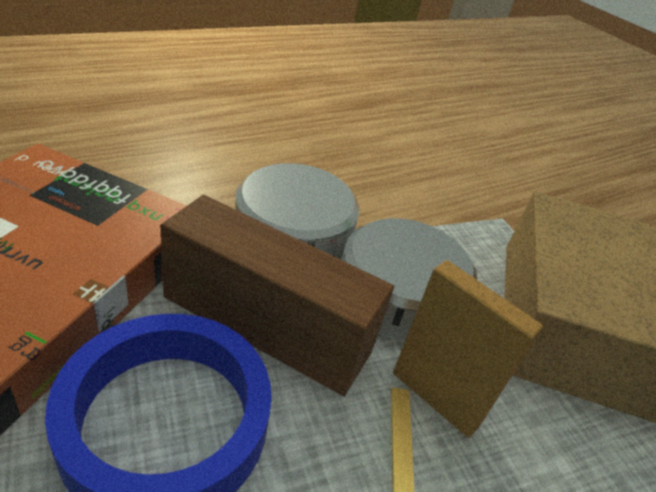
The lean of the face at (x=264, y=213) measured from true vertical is 88 deg.
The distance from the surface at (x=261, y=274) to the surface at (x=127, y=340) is 2.9 inches.
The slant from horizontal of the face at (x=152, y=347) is 90 deg.
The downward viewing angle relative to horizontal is 40 deg.
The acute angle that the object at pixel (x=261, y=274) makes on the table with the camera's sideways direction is 28 deg.
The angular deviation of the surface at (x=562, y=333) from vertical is 0 deg.
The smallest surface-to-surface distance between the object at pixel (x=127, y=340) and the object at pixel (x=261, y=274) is 0.5 inches.
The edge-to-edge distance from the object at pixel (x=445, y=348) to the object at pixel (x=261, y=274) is 0.6 inches.
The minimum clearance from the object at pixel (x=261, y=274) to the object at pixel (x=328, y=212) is 0.9 inches.
